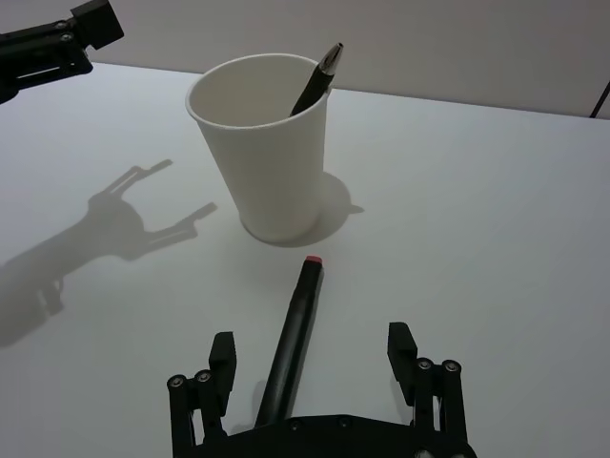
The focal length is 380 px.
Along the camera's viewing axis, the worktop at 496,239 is 11.1 inches out.
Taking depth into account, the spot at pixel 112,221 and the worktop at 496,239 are 12.4 inches apart.
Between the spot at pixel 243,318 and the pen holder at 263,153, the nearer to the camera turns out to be the pen holder at 263,153.
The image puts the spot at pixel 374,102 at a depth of 16.2 inches.
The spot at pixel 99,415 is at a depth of 8.7 inches.
